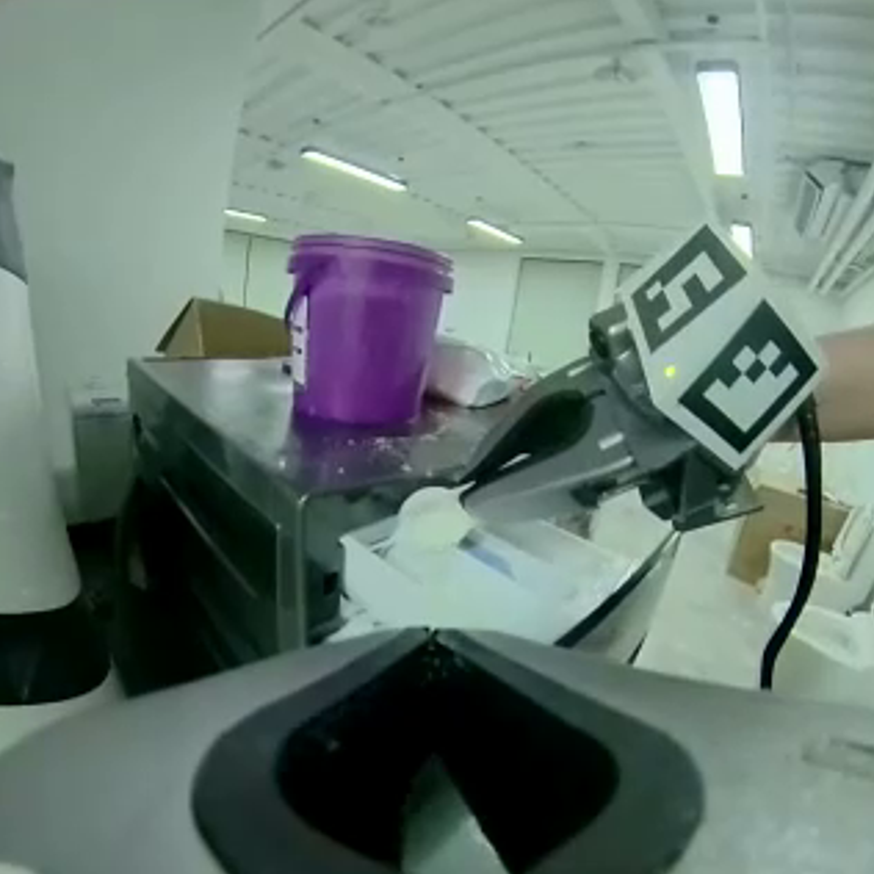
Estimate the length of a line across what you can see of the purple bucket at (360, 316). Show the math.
Real size ≈ 13.5 cm
Opposite edges: (289, 322), (432, 340)
Size in pixels = √((432 - 289)² + (340 - 322)²) = 144 px
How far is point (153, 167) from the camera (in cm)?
114.3
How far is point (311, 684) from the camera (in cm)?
7.5
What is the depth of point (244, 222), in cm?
462.5
